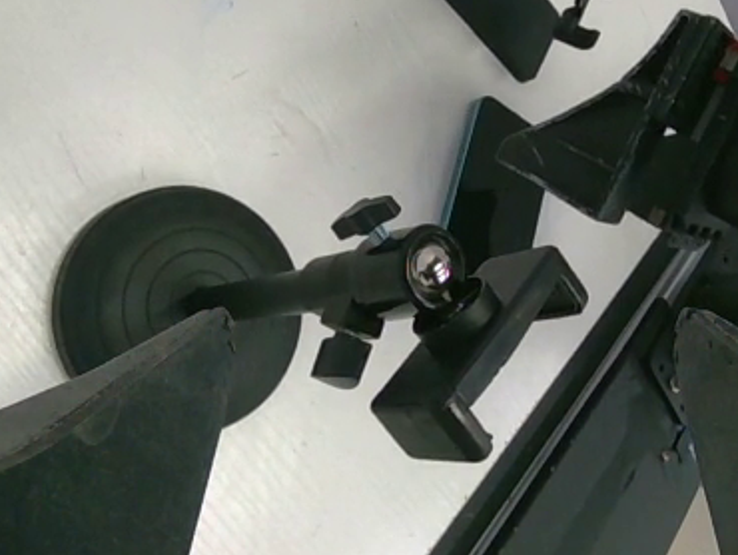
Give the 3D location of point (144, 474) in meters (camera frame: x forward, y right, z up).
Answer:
(0.115, -0.031, -0.027)

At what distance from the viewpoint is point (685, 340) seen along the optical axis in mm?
138

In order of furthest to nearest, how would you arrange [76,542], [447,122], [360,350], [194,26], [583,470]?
[583,470] > [447,122] > [194,26] > [360,350] > [76,542]

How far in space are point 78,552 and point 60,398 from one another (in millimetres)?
19

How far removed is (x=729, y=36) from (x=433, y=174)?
0.628ft

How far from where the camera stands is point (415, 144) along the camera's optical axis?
0.463 m

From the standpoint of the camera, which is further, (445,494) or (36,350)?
(445,494)

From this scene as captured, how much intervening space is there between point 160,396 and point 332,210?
1.014 feet

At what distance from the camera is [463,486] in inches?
18.02

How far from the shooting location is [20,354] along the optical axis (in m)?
0.330

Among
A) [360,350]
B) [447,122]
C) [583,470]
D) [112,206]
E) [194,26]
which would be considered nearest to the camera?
[360,350]

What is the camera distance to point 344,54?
438mm

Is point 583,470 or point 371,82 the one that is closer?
point 371,82

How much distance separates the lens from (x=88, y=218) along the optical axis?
35.0cm

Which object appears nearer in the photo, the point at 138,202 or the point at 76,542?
the point at 76,542

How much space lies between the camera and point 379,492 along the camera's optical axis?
42.3 cm

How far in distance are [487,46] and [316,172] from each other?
16.7 centimetres

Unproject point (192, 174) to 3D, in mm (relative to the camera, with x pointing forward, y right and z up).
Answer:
(379, -82, 49)

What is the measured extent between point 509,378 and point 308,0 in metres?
0.254

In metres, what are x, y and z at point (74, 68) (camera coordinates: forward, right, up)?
(0.353, -0.128, 0.091)

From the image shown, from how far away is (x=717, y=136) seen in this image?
33.5 cm

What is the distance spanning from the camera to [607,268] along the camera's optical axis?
559mm

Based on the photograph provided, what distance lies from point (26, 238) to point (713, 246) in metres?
0.522
